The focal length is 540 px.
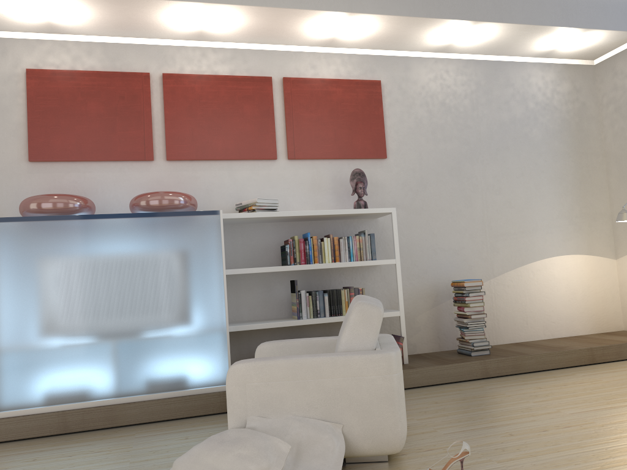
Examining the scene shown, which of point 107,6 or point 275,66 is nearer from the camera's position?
point 107,6

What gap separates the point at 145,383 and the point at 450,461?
7.71ft

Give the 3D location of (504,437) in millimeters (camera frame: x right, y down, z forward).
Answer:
(1091, 1157, 3105)

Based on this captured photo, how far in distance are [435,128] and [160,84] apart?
274 centimetres

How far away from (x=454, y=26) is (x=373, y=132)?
123 centimetres

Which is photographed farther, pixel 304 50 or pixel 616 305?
pixel 616 305

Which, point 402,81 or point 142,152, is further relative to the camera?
point 402,81

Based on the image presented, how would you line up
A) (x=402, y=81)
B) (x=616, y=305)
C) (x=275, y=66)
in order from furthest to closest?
1. (x=616, y=305)
2. (x=402, y=81)
3. (x=275, y=66)

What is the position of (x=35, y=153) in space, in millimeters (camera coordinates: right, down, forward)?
(-2325, -679, 4547)

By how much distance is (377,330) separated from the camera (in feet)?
9.53

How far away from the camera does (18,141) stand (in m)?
4.55

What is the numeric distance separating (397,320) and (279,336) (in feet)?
3.86

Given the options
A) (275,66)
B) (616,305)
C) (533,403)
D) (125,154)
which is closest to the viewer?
(533,403)

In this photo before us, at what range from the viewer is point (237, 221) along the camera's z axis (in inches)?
187

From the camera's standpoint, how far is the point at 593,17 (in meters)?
5.38

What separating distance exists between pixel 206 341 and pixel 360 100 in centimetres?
278

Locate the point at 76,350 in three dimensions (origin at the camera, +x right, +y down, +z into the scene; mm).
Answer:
(-1702, 834, 3904)

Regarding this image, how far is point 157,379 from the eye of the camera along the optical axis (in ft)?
13.2

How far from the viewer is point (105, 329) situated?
13.0 feet

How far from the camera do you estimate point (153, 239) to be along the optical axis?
4115mm

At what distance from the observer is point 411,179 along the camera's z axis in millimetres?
5477

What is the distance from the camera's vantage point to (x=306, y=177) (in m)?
5.19

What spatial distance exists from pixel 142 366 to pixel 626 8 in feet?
18.7
